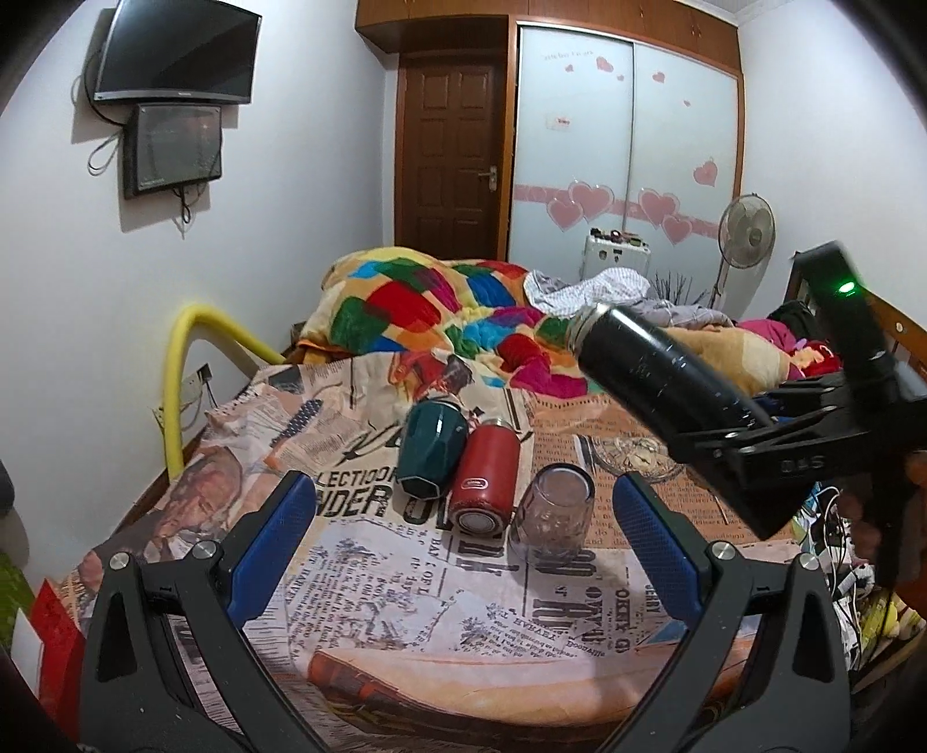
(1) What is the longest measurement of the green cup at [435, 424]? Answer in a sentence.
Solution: The estimated length of the green cup at [435, 424] is 4 inches.
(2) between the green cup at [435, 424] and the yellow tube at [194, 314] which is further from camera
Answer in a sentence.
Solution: Out of the green cup at [435, 424] and the yellow tube at [194, 314], the one further from the camera is the yellow tube.
